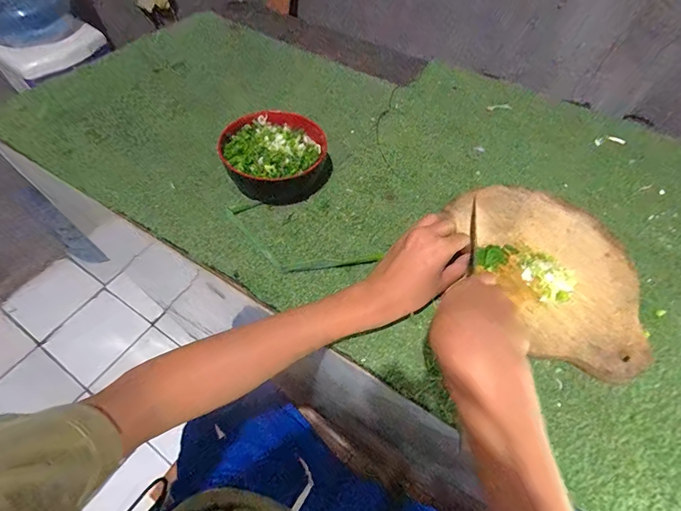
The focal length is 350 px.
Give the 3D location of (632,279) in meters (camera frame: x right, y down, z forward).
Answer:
(0.339, 0.028, 0.407)

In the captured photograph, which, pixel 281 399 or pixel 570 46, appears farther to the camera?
pixel 570 46

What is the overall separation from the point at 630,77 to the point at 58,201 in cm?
163.8

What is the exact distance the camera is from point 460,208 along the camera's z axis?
1.513ft

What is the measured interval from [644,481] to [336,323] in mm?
314

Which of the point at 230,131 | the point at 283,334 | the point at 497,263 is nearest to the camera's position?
the point at 283,334

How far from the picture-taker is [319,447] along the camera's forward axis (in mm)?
599

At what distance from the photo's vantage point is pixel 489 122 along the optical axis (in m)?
0.590

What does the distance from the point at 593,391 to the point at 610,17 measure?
1.211 metres

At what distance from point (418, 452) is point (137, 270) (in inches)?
54.72

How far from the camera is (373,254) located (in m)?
0.445

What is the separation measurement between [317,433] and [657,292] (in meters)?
0.537

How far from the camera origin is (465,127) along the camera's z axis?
1.909 ft

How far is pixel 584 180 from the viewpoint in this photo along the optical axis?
1.716ft

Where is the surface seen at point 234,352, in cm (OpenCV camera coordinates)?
(-9.8, 9.0, 32.6)

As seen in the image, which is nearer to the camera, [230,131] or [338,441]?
[230,131]

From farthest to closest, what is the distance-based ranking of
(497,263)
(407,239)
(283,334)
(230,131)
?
(230,131) → (497,263) → (407,239) → (283,334)

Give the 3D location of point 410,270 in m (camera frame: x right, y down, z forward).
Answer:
(0.072, 0.015, 0.361)

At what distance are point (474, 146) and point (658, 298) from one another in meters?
0.312

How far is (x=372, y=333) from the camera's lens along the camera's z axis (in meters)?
0.383

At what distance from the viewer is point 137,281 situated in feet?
5.000

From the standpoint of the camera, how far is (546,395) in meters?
0.353

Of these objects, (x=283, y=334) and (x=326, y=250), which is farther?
(x=326, y=250)
